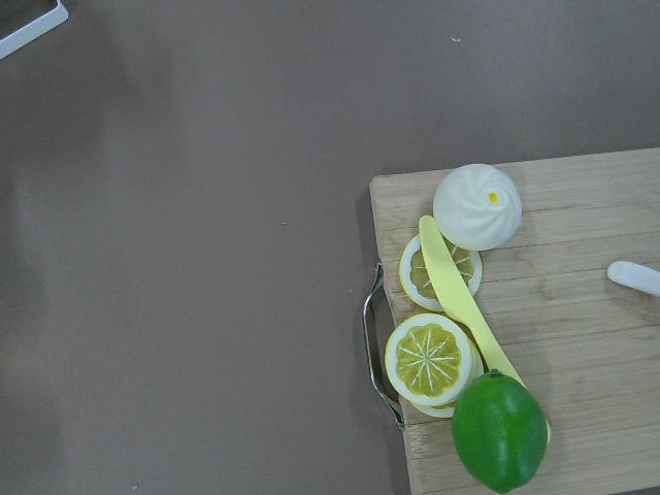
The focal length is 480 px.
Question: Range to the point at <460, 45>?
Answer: Roughly 15.2 in

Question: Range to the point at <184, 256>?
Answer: Roughly 13.7 in

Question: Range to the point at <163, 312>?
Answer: Roughly 13.5 in

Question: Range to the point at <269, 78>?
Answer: Roughly 14.7 in

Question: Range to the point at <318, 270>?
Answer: Roughly 13.8 in

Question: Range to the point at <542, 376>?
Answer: Roughly 13.3 in

